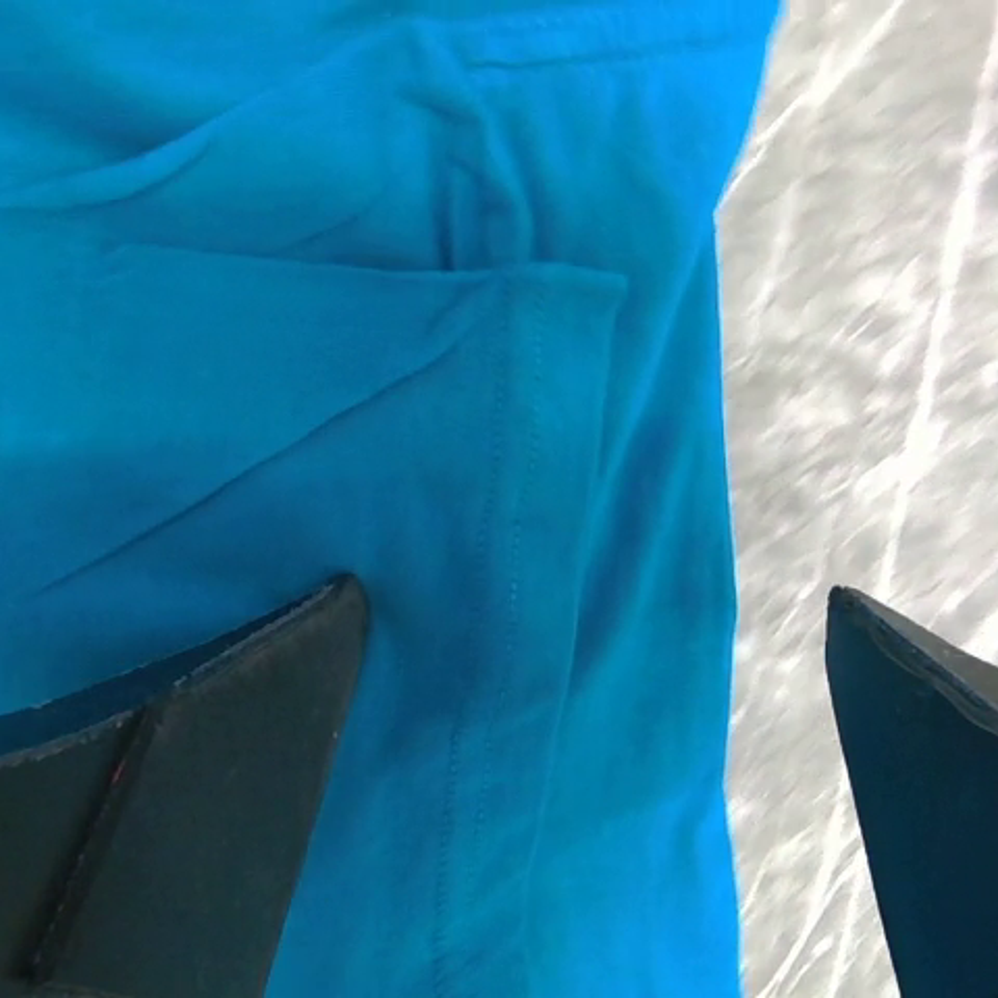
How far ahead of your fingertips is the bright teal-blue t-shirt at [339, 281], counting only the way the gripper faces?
38 millimetres

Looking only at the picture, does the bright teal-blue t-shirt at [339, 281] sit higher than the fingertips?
Yes

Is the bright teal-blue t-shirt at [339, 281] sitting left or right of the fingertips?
Left

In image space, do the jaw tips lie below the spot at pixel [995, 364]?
Yes

